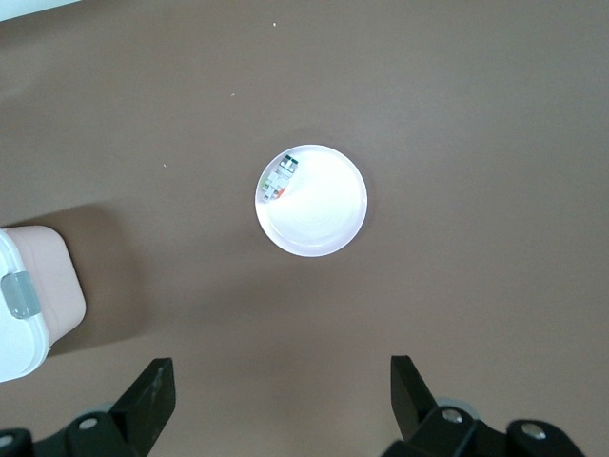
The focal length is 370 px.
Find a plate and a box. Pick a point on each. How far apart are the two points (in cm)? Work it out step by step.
Plate: pixel (324, 214), depth ≈ 62.0 cm
Box: pixel (29, 296), depth ≈ 51.8 cm
Difference across the image ≈ 44.1 cm
Depth difference = 62.0 - 51.8 = 10.2 cm
Total distance = sqrt(difference across the image^2 + depth difference^2) = sqrt(44.1^2 + 10.2^2) = 45.3 cm
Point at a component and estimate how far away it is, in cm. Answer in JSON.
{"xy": [281, 180], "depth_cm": 58.7}
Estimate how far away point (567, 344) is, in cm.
63.0
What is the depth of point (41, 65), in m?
0.616
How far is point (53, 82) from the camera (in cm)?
62.0
